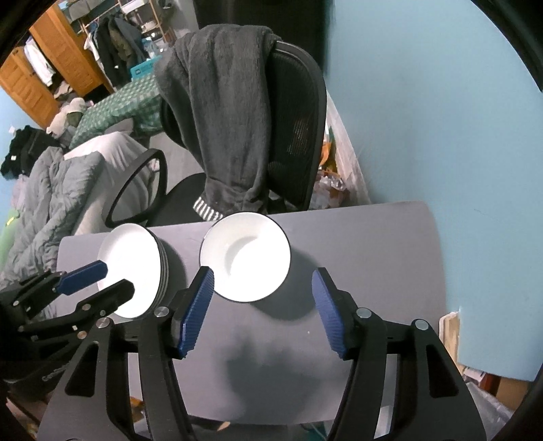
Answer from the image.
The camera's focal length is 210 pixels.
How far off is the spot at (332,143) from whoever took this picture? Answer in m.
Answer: 0.859 meters.
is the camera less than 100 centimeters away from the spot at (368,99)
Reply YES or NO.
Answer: YES.
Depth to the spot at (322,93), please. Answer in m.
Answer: 0.241 meters.
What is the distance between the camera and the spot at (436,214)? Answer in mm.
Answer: 292 millimeters.
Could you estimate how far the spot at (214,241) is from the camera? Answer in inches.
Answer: 10.8 inches.
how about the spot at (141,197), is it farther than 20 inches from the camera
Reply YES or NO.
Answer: YES.
